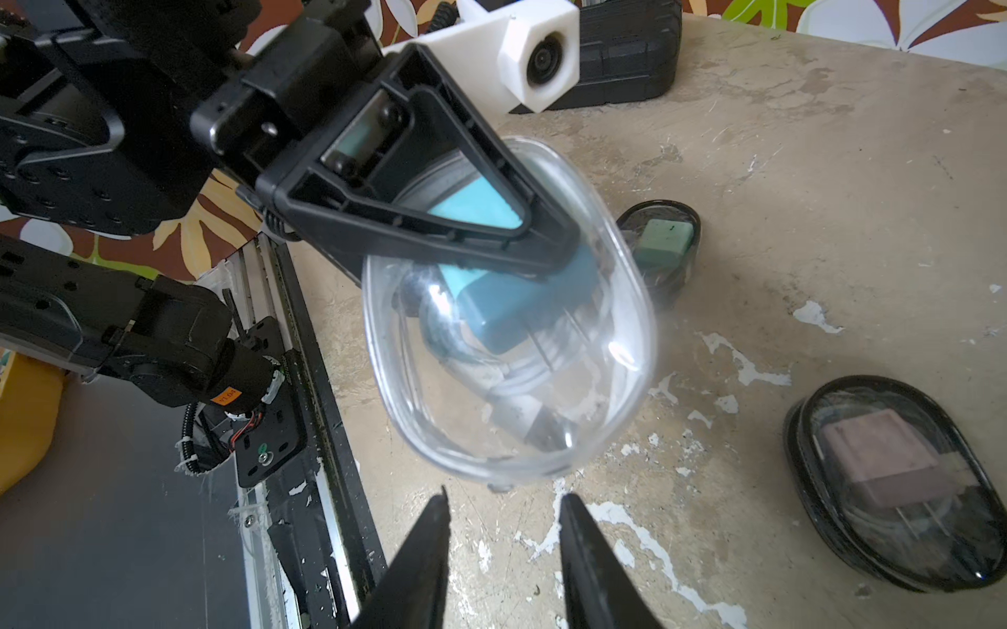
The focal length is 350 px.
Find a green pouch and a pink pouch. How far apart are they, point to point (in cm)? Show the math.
Green pouch: at (660, 246), depth ≈ 31.4 cm
Pink pouch: at (894, 484), depth ≈ 19.5 cm
Offset in the image plane ≈ 16.3 cm
Depth offset = 31.4 − 19.5 = 11.9 cm
Distance = √(offset in the image plane² + depth offset²) = √(16.3² + 11.9²) = 20.2 cm
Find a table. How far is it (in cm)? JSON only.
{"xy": [817, 164], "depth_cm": 34.5}
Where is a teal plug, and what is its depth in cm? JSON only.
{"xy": [517, 310], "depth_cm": 9.8}
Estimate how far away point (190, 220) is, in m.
0.537
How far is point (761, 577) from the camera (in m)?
0.214
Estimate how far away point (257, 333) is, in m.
0.453
